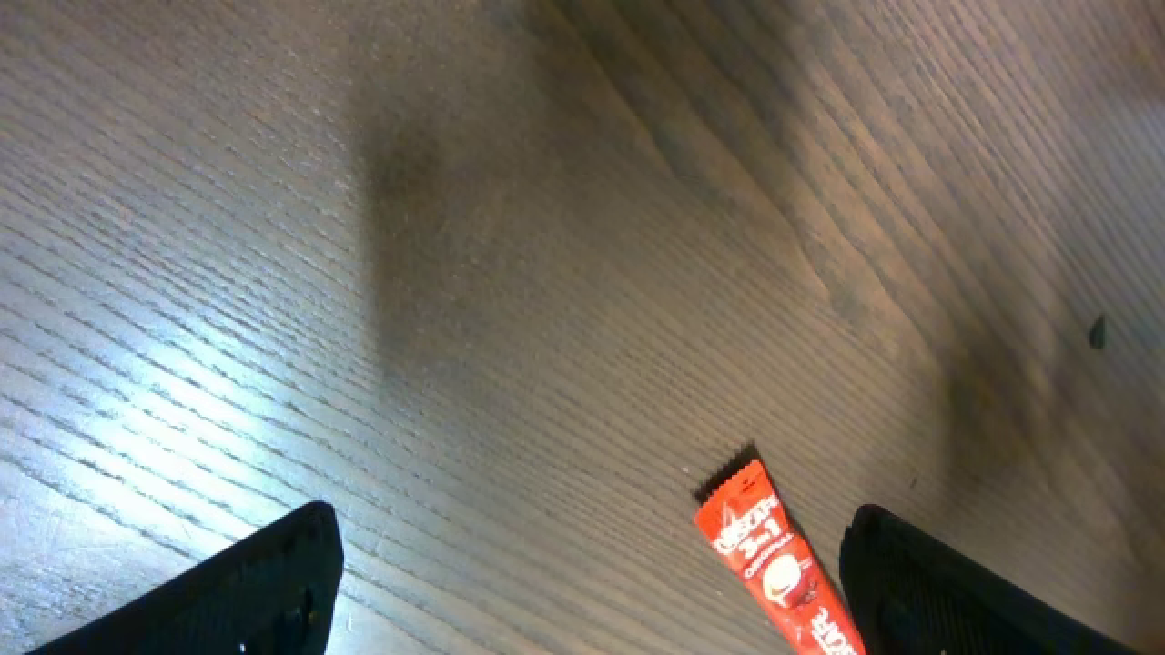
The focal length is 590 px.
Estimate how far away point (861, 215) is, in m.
0.228
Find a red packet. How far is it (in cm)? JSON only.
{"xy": [741, 521], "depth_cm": 23.4}
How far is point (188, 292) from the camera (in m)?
0.160
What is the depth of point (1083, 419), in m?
0.295
